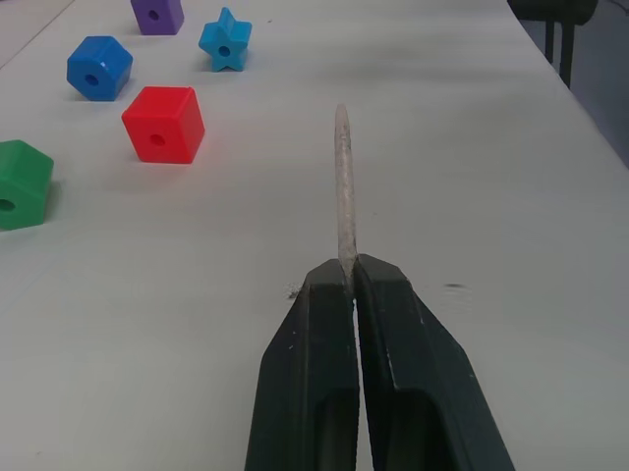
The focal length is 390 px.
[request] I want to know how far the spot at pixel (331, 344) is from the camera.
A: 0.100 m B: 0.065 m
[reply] B
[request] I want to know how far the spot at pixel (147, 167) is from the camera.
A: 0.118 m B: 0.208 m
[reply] B
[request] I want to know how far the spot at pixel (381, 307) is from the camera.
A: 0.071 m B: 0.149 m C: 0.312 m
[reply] A
